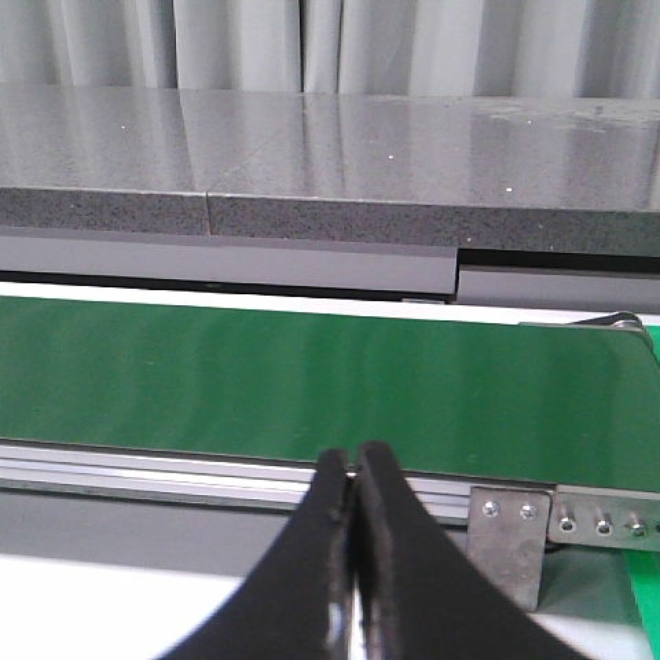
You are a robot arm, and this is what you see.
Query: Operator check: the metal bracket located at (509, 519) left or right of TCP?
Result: right
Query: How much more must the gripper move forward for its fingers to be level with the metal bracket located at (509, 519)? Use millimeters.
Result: 149
